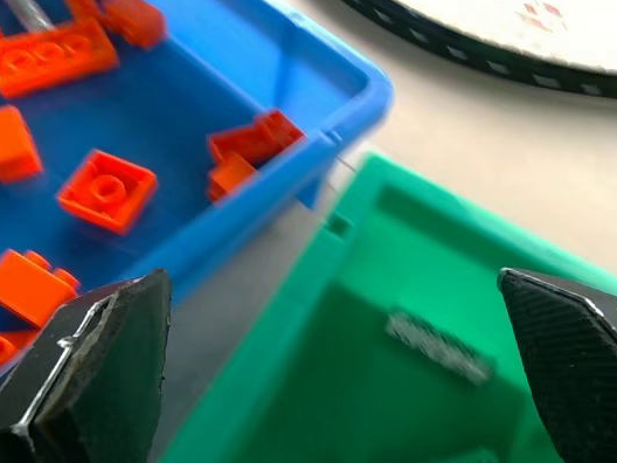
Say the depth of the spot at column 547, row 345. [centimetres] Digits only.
8.4
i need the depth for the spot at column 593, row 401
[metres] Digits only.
0.071
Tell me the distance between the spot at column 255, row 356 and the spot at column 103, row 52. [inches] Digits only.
7.9
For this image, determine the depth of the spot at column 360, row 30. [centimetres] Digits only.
30.1
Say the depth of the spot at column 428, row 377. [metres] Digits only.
0.189
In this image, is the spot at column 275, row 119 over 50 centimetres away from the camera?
No.
